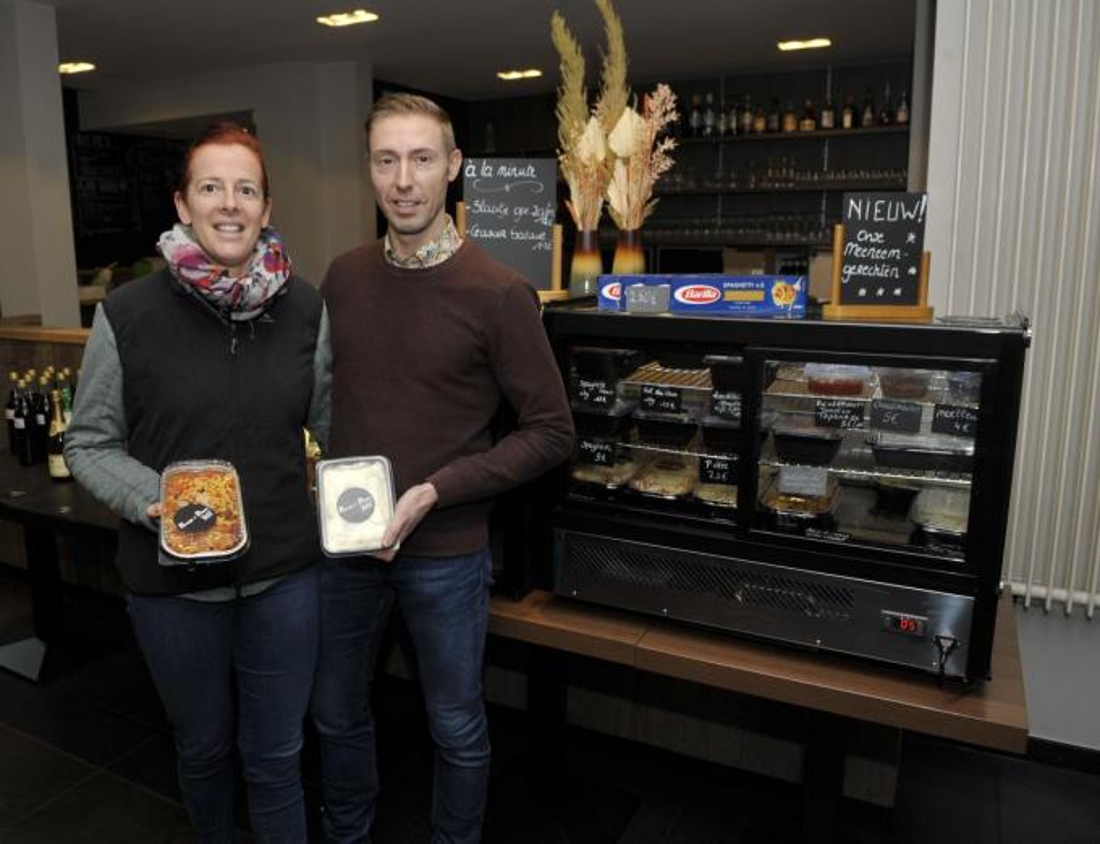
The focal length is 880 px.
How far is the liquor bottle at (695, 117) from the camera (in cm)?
706.2
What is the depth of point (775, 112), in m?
6.777
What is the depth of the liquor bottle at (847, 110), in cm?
650.8
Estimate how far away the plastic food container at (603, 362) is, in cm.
209.4
